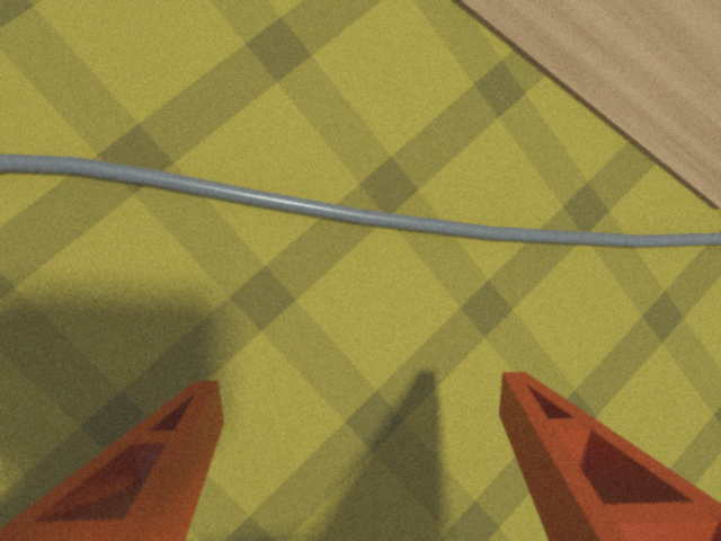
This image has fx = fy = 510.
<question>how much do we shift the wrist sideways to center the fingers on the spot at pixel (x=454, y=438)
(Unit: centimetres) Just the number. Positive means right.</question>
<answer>+2.7</answer>
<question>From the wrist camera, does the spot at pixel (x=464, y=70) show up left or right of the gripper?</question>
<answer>right</answer>
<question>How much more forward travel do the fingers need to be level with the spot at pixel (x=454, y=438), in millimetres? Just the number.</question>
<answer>26</answer>
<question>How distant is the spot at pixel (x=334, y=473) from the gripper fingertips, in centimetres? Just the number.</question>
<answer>3.9</answer>
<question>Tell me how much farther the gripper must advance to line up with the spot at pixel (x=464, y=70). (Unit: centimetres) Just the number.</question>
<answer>6.3</answer>
